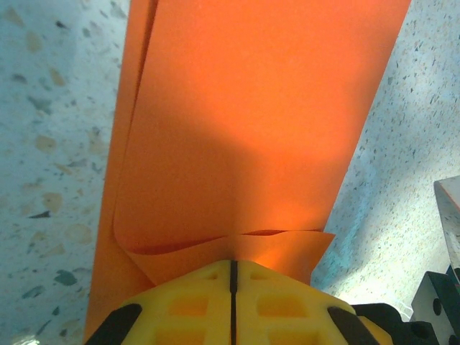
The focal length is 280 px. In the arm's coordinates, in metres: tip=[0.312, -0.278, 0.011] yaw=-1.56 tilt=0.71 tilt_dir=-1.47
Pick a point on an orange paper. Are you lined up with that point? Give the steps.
Orange paper: pixel (246, 96)
Spot straight below the gripper: (229, 271)
Error right in the picture ≈ 0.006 m
Error up in the picture ≈ 0.057 m
Picture right, in the arm's axes = (cos(yaw), sin(yaw)) = (cos(-1.56), sin(-1.56)) = (0.011, -1.000)
Picture up, in the arm's axes = (-sin(yaw), cos(yaw)) = (1.000, 0.011)
Move = error right × picture right + error up × picture up = 0.006 × (0.011, -1.000) + 0.057 × (1.000, 0.011) = (0.057, -0.005) m
New position = tip + move = (0.312, -0.278) + (0.057, -0.005) = (0.369, -0.283) m
Length of the move = √(0.057² + (-0.005)²) = 0.057 m
Lined up (within 0.02 m)? 0.057 ≥ 0.02, so no
